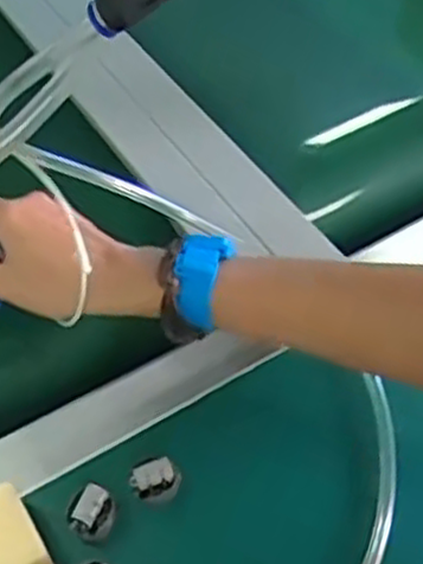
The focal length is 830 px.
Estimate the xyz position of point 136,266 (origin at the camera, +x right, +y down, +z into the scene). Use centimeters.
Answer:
(-4.6, -1.0, 50.5)

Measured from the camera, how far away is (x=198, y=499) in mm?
476

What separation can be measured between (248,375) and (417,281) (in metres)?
0.133

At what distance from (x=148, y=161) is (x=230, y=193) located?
7.6 cm

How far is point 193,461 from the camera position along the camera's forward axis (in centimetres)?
49.0

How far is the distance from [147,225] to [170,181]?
11.8 centimetres

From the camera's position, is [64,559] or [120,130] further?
[120,130]

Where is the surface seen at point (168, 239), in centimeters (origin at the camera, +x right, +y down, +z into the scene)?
(-2.8, -2.8, 54.4)

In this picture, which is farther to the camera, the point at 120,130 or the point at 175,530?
the point at 120,130

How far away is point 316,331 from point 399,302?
1.86 inches

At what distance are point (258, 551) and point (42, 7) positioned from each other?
55.4 centimetres

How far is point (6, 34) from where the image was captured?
787mm

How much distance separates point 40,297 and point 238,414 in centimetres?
14.0

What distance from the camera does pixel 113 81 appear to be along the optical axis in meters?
0.708

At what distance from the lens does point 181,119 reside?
679 millimetres

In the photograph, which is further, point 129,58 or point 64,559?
point 129,58

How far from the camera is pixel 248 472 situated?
1.587 feet

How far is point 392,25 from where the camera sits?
0.804 metres

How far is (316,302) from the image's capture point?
45.4 centimetres

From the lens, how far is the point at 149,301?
1.627 ft

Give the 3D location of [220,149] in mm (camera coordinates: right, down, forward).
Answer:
(7, -104, 655)
